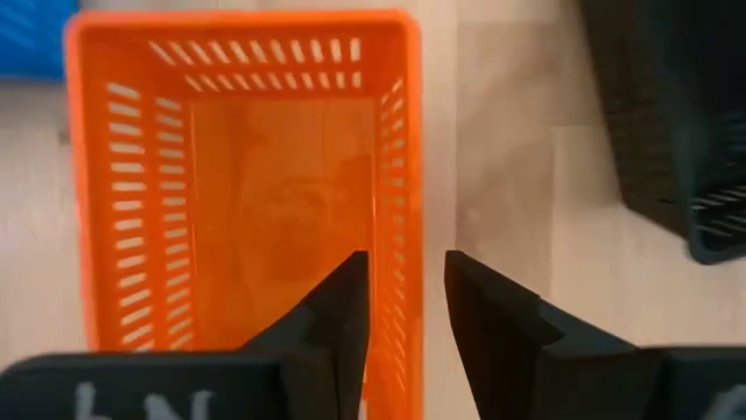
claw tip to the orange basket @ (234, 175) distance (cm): 10.6
